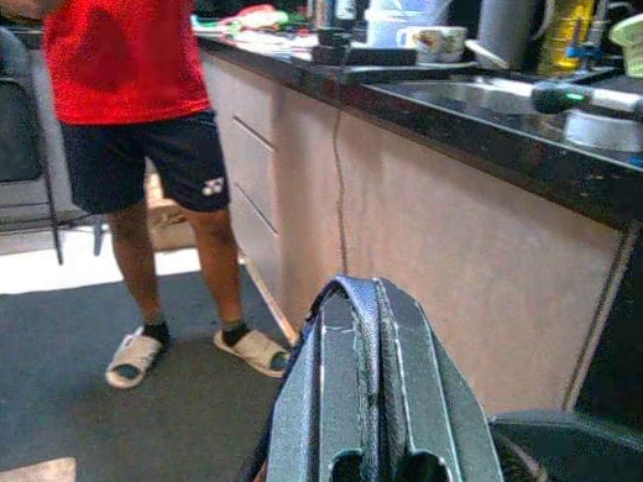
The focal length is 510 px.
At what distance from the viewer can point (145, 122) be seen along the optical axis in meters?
1.06

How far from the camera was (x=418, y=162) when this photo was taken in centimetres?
79.4

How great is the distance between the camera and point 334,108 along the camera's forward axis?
40.69 inches

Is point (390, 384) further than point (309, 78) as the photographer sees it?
No

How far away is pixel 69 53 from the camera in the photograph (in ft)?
3.17

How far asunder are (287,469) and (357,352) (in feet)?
0.08

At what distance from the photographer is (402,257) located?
865 millimetres

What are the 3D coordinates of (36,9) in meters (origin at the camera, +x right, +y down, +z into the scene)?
(-0.463, -0.377, 0.797)

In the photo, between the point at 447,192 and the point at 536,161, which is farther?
the point at 447,192

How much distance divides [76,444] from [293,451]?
1183 mm

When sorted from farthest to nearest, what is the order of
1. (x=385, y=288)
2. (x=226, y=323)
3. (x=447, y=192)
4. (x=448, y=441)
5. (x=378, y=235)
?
1. (x=226, y=323)
2. (x=378, y=235)
3. (x=447, y=192)
4. (x=385, y=288)
5. (x=448, y=441)

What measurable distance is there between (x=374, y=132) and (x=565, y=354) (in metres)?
0.49

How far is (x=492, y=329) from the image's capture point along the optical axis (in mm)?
678

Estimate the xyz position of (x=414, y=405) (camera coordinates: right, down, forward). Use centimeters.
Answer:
(1.3, 2.3, 7.2)

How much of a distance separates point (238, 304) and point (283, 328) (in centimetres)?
18.2

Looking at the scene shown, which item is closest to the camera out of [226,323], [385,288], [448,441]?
[448,441]

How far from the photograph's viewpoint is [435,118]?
2.336ft

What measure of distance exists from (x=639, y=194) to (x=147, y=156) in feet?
3.13

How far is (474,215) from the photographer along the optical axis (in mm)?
687

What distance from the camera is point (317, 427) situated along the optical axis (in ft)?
0.24

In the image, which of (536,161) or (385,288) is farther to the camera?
(536,161)

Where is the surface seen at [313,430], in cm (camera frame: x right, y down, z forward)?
(-0.1, 2.7, 7.3)

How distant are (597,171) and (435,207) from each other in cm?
28.0
